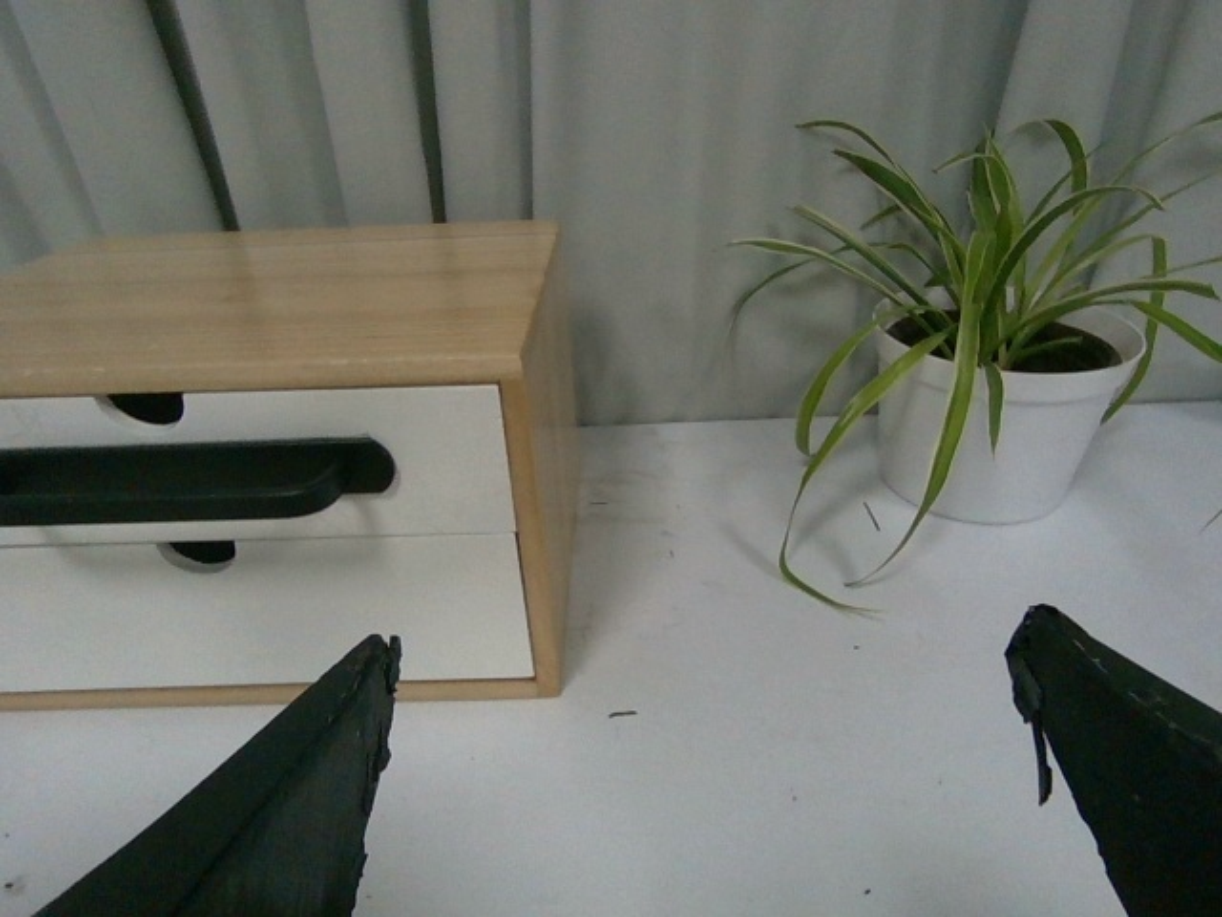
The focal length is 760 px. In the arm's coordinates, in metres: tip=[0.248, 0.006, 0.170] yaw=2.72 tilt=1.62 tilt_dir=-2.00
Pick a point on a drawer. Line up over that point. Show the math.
Drawer: at (100, 616)
Going straight down, the gripper lands: below the picture
Gap right in the picture ~ -0.286 m
Gap up in the picture ~ 0.239 m
Picture right, in the arm's axes = (cos(yaw), sin(yaw)) = (cos(2.72), sin(2.72)) = (-0.912, 0.409)
Picture up, in the arm's axes = (-sin(yaw), cos(yaw)) = (-0.409, -0.912)
Move = gap right * picture right + gap up * picture up = -0.286 * (-0.912, 0.409) + 0.239 * (-0.409, -0.912) = (0.163, -0.335) m
Goal = tip + move = (0.248, 0.006) + (0.163, -0.335) = (0.411, -0.329) m
Length of the move = sqrt(0.163**2 + (-0.335)**2) = 0.373 m
Lined up before moving (within 0.02 m)? 0.373 >= 0.02, so no
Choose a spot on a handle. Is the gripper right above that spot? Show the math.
Handle: at (281, 478)
Going straight down, the gripper lands: below the picture
Gap right in the picture ~ -0.154 m
Gap up in the picture ~ 0.211 m
Picture right, in the arm's axes = (cos(yaw), sin(yaw)) = (cos(2.72), sin(2.72)) = (-0.912, 0.409)
Picture up, in the arm's axes = (-sin(yaw), cos(yaw)) = (-0.409, -0.912)
Move = gap right * picture right + gap up * picture up = -0.154 * (-0.912, 0.409) + 0.211 * (-0.409, -0.912) = (0.054, -0.255) m
Goal = tip + move = (0.248, 0.006) + (0.054, -0.255) = (0.302, -0.249) m
Length of the move = sqrt(0.054**2 + (-0.255)**2) = 0.261 m
Lined up (within 0.02 m)? 0.261 >= 0.02, so no
